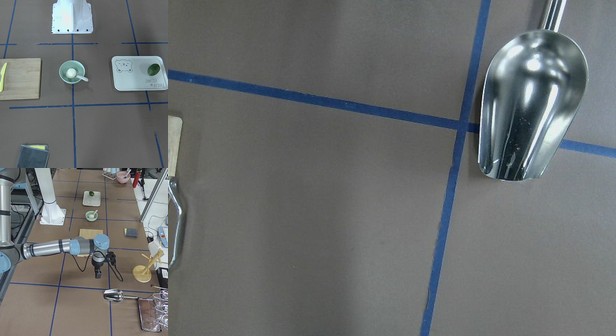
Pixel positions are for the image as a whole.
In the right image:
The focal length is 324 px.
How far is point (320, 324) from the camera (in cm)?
35.3
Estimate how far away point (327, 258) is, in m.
0.350
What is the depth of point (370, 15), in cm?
33.9
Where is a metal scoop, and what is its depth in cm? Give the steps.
Pixel: (531, 105)
Edges: (485, 74), (578, 108)
Apparent size = sqrt((578 - 485)^2 + (108 - 74)^2) = 99 px
True size ≈ 9.6 cm
Depth = focal length * true size / apparent size = 324 * 9.6 / 99 = 31.4 cm
